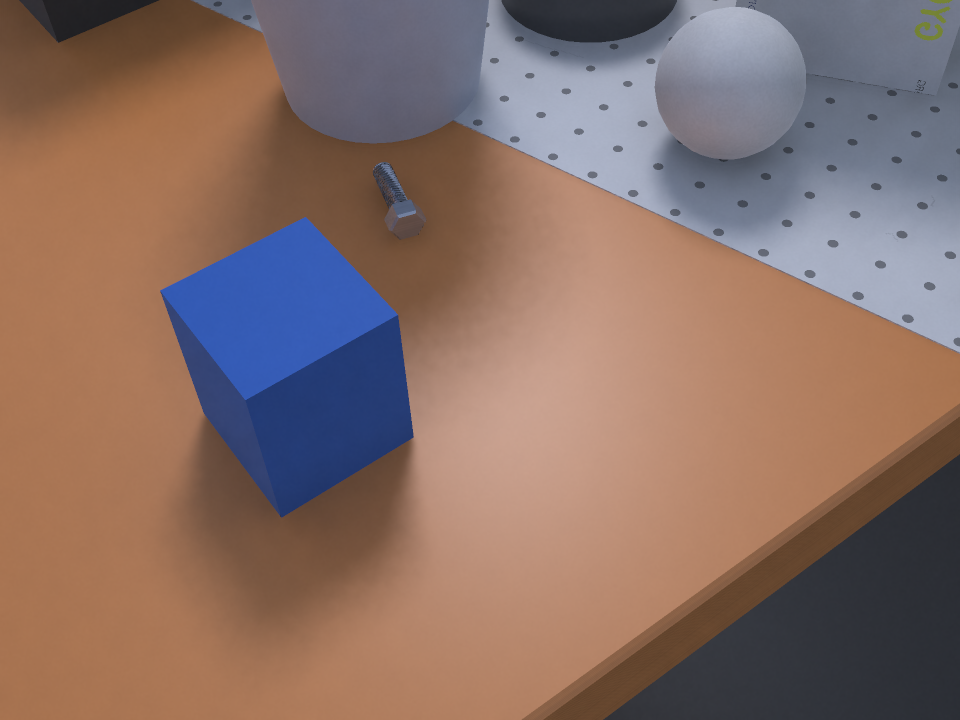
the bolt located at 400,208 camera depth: 319 mm
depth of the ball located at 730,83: 310 mm
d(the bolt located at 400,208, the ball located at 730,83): 93 mm
